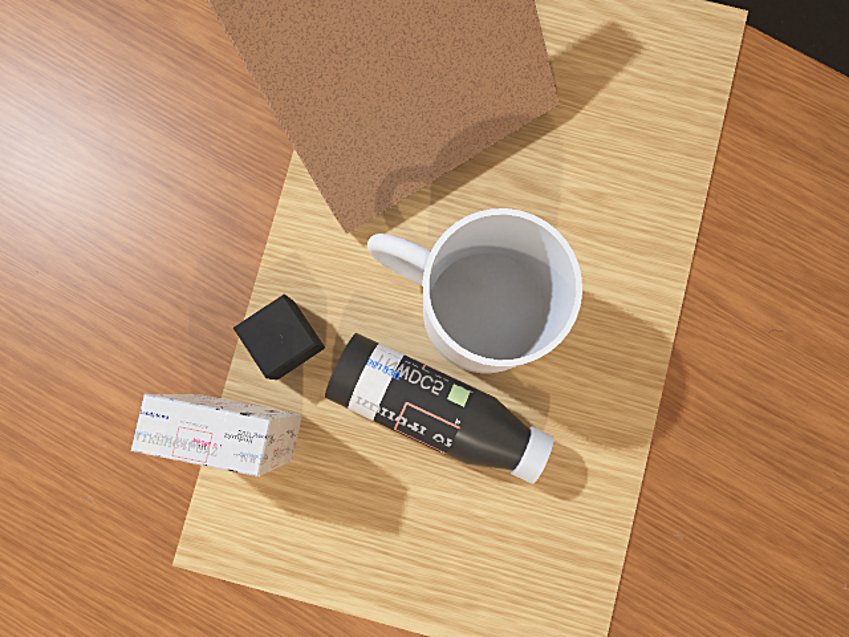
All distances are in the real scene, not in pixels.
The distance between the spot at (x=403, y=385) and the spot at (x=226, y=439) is 10.1 cm.
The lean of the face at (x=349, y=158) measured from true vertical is 39°.
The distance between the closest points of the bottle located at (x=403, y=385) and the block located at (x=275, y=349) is 1.6 cm.
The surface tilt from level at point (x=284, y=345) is 0°.
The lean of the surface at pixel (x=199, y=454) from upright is 90°.
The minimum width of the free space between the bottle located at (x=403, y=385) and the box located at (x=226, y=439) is 2.0 cm.
